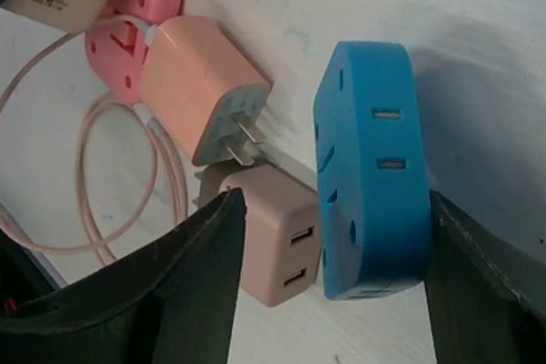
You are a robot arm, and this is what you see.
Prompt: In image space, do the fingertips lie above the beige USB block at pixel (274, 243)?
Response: yes

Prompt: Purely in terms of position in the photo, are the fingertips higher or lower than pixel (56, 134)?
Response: lower

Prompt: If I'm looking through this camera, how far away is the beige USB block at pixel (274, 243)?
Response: around 7.5 inches

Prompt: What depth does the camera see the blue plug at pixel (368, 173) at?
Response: around 5.0 inches

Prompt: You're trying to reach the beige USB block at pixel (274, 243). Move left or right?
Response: left

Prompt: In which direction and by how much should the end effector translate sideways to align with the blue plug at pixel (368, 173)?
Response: right 0.3 inches

